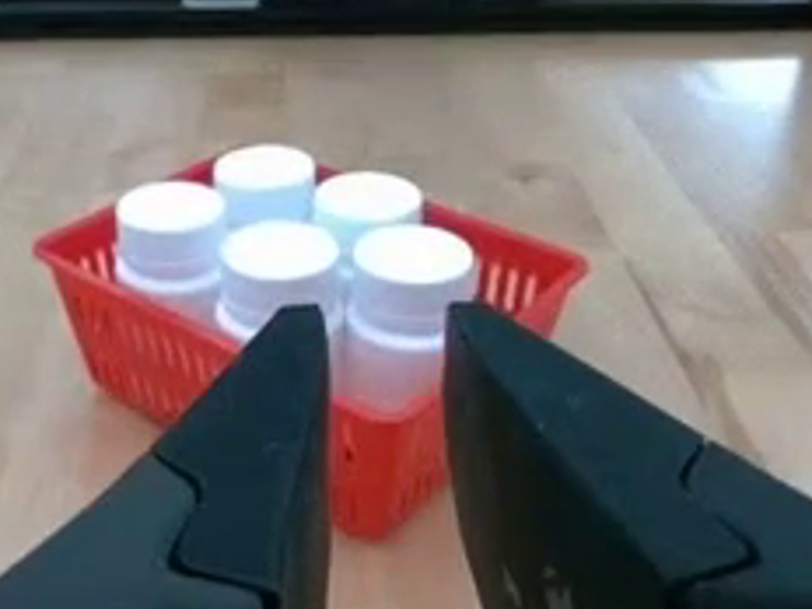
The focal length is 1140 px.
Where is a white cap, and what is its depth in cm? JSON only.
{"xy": [173, 211], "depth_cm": 37.2}
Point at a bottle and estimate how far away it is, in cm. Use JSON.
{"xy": [281, 253], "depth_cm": 34.3}
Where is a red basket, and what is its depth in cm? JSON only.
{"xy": [159, 355], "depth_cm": 35.5}
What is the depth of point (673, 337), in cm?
42.5
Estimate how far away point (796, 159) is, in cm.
56.6
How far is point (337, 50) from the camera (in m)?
0.72
